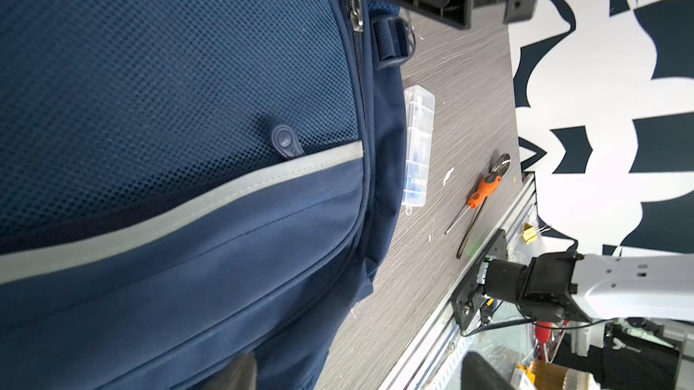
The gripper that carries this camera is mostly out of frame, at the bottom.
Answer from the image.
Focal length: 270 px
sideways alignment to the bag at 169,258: left: 3 inches
